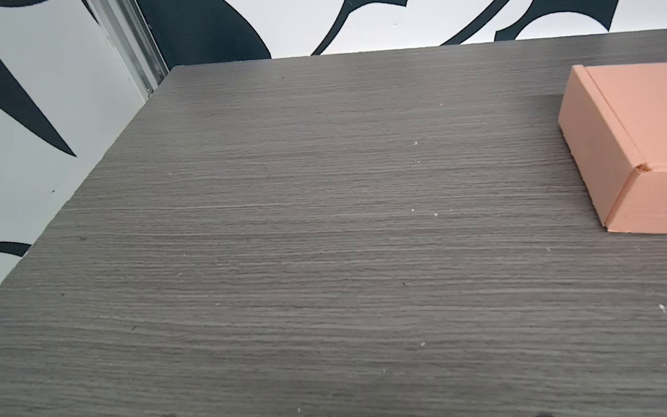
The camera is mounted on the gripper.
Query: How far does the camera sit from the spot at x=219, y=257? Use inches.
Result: 9.2
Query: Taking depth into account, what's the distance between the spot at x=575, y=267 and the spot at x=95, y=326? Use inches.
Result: 10.8
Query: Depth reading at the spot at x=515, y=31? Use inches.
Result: 15.9
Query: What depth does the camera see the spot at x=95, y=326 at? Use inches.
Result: 8.4
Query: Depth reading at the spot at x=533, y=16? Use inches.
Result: 15.5
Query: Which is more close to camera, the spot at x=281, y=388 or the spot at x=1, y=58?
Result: spot at x=281, y=388
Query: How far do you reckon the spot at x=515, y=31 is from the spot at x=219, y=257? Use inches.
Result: 15.3
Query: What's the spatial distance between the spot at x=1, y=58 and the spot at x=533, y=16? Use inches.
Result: 20.0
